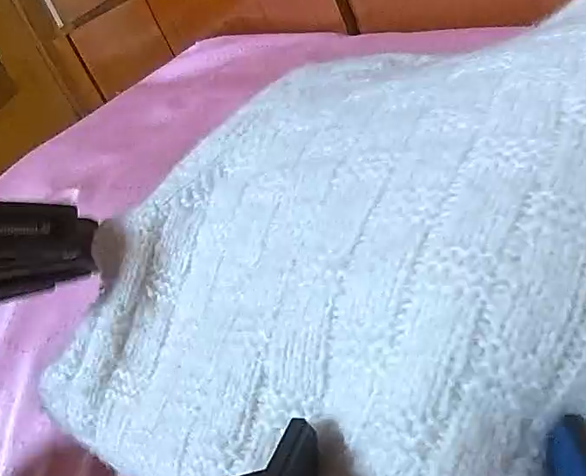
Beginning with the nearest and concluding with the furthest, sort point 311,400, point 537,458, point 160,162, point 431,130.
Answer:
point 537,458 < point 311,400 < point 431,130 < point 160,162

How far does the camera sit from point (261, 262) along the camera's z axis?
0.171 metres

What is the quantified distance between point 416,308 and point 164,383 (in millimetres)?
92

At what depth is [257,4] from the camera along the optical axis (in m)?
0.671

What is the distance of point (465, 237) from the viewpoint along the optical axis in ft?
0.416

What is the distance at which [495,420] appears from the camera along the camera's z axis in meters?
0.103

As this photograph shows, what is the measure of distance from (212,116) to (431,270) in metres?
0.430

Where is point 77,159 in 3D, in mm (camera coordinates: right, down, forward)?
(-261, -96, 596)

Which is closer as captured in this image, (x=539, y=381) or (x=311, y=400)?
(x=539, y=381)

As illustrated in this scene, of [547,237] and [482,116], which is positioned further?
[482,116]

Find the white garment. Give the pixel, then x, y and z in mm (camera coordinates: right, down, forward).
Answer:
[472,259], at (43, 5, 122)

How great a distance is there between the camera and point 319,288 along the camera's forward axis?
0.491 ft

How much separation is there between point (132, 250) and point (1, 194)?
20.60 inches

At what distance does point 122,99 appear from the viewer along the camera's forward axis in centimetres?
72.1

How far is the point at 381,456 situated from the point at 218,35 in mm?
749

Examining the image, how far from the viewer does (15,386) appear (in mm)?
326

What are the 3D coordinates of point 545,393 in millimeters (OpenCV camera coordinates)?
(54, 34, 102)

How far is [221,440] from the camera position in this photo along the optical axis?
14.5cm
